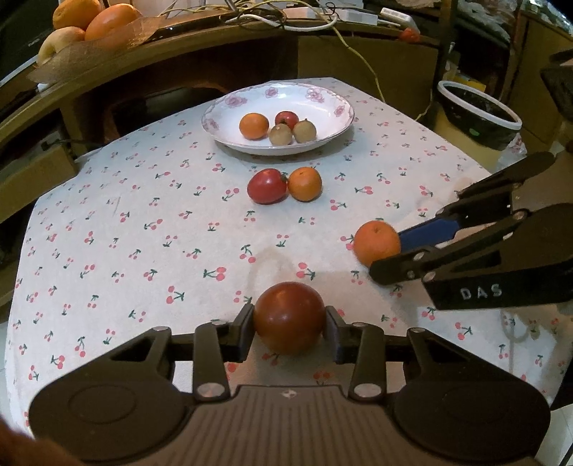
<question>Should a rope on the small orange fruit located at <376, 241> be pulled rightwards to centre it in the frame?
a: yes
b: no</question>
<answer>b</answer>
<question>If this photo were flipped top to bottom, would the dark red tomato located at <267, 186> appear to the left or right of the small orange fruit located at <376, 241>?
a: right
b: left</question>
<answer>b</answer>
